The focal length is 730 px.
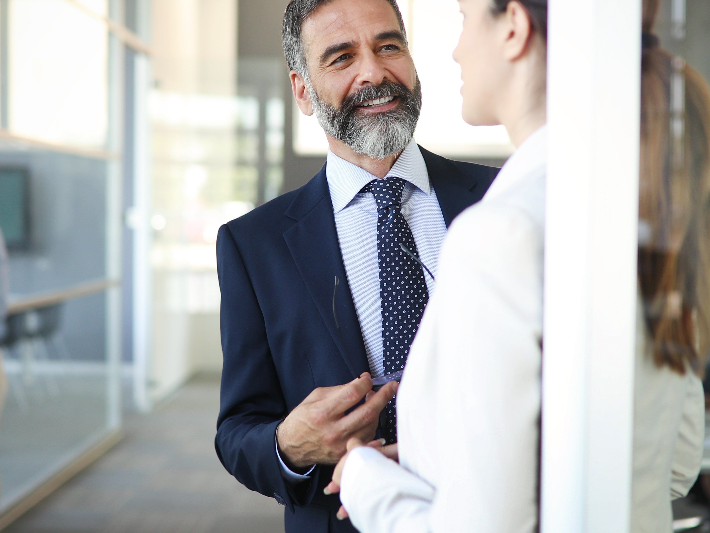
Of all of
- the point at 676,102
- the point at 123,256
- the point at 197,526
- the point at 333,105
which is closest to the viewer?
the point at 676,102

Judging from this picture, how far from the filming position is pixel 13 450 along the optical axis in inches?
140

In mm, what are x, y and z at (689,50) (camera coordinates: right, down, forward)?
(268, -173, 595)

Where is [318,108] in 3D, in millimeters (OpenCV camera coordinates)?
(-59, -255, 1182)

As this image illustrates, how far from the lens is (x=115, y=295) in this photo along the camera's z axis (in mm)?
5005

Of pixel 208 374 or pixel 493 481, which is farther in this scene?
pixel 208 374

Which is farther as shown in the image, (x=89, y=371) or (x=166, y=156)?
(x=166, y=156)

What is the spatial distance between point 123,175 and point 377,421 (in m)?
5.32

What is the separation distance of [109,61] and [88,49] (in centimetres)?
44

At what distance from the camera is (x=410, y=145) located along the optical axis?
1202 millimetres

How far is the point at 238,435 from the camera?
1.07 meters

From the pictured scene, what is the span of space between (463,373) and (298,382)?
0.57 m

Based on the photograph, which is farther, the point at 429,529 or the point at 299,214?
the point at 299,214

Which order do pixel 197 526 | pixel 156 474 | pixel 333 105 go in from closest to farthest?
pixel 333 105, pixel 197 526, pixel 156 474

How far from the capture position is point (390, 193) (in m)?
1.14

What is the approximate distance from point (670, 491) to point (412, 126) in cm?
70

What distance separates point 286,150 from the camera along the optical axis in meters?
5.57

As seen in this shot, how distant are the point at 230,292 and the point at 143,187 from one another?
4.75 meters

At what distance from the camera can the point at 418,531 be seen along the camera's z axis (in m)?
0.60

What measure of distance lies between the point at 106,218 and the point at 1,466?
191cm

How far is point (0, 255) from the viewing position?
2.96 m

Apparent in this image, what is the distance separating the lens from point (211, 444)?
15.1 ft

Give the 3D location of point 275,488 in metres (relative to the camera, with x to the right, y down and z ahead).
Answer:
(-0.11, 0.31, 1.02)
